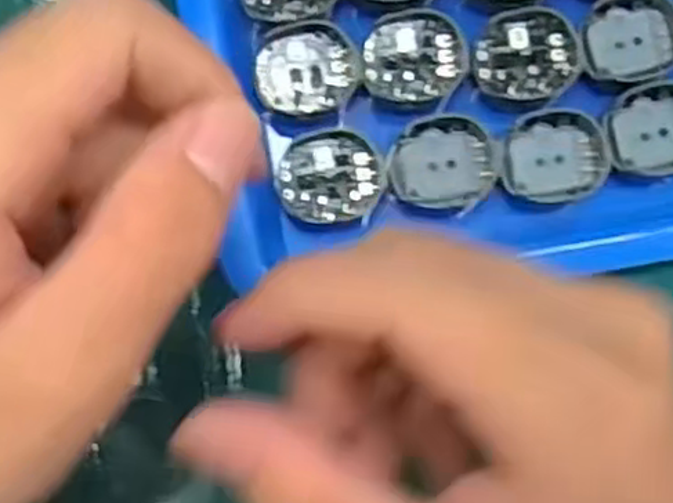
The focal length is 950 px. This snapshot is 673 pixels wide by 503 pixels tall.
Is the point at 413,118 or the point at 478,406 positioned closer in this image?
the point at 478,406

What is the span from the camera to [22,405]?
0.14 metres

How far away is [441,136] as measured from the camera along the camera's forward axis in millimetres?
261

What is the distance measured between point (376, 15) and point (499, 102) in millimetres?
41

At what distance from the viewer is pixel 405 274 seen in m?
0.16

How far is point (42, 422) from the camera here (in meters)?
0.14

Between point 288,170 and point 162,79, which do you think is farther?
point 288,170

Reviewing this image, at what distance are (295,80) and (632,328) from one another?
0.426ft

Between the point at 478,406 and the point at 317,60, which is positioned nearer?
the point at 478,406

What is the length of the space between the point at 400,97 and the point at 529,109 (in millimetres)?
35

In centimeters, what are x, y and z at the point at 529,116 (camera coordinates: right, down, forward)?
(5.2, -3.6, 26.0)

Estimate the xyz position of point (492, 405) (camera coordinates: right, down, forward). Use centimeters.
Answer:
(2.5, 2.5, 15.2)

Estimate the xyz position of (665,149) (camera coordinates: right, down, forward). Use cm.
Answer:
(9.0, -2.8, 26.4)

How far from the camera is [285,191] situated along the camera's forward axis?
0.26 meters

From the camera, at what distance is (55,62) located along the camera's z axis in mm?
141

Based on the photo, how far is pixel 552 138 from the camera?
26.3 centimetres

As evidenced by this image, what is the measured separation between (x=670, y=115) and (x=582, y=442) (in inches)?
5.62

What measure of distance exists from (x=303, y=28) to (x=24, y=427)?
152 millimetres

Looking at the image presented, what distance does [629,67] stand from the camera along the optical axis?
0.27 meters

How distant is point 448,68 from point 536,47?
2.5 cm

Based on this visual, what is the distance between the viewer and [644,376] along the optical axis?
15.7cm
